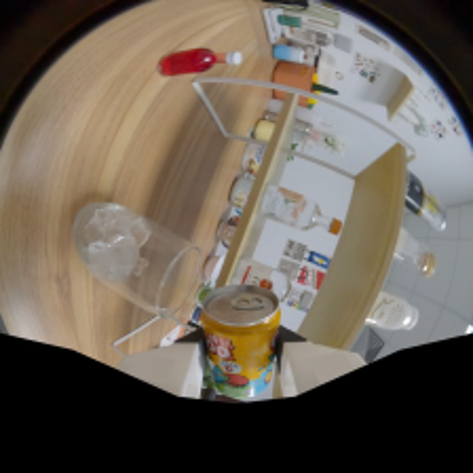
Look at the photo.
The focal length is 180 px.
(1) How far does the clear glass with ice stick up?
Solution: About 0.134 metres.
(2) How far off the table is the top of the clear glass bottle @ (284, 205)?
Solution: About 0.247 metres.
